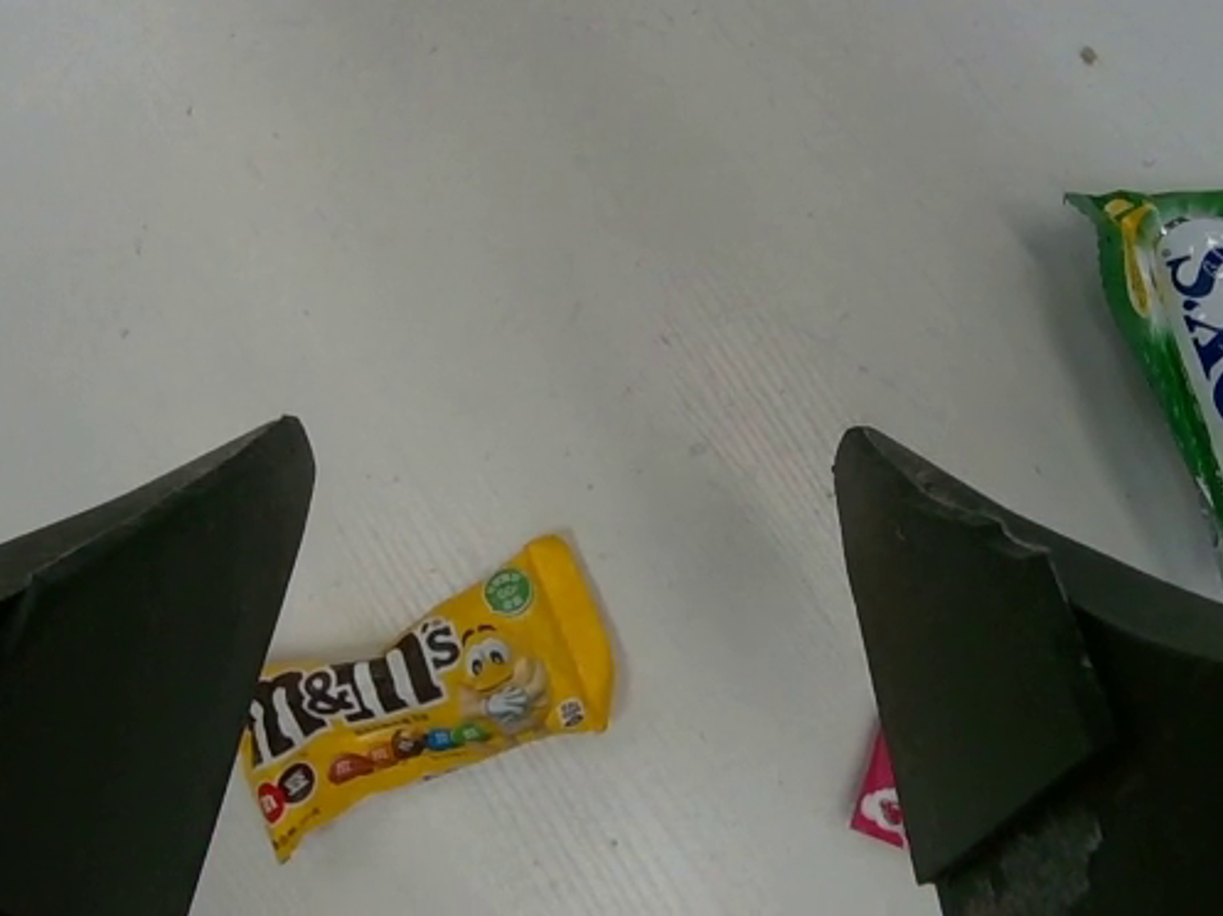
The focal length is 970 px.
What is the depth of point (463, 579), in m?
0.34
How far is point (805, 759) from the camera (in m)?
0.31
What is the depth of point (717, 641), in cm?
32.3
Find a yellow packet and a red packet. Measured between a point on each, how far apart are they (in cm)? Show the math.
Yellow packet: at (508, 666), depth ~ 30.7 cm
Red packet: at (874, 818), depth ~ 30.2 cm
Gap in the image plane ~ 12.5 cm
Depth gap = 30.7 - 30.2 = 0.5 cm
Distance = sqrt(gap in the image plane**2 + depth gap**2) = sqrt(12.5**2 + 0.5**2) = 12.5 cm
